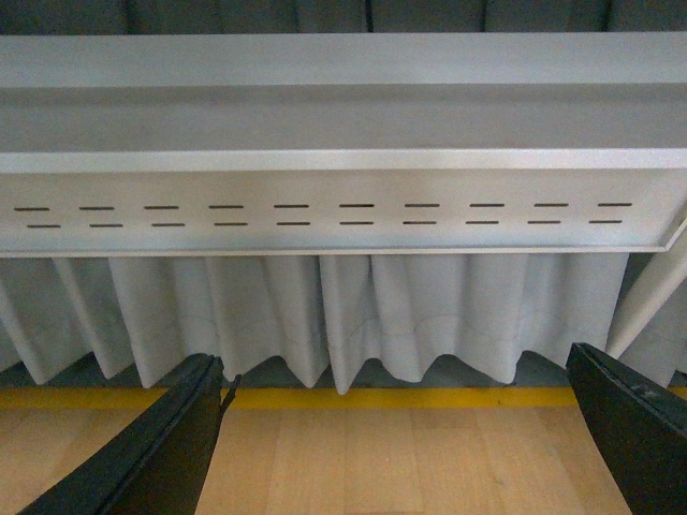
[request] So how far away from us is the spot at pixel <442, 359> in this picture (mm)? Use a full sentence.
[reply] The z-distance from the camera to the spot at pixel <442, 359> is 842 millimetres.
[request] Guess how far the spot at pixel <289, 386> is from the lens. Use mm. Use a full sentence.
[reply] The distance from the camera to the spot at pixel <289, 386> comes out to 843 millimetres.
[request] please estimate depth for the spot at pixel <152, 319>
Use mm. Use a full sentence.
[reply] The spot at pixel <152, 319> is at a depth of 744 millimetres.
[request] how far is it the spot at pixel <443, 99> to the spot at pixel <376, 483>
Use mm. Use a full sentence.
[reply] The distance of the spot at pixel <443, 99> from the spot at pixel <376, 483> is about 577 millimetres.
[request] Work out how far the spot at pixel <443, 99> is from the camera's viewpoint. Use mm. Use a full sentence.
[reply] Seen from the camera, the spot at pixel <443, 99> lies at a depth of 506 millimetres.
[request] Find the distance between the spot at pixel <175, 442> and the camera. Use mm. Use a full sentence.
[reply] The spot at pixel <175, 442> is at a depth of 76 millimetres.
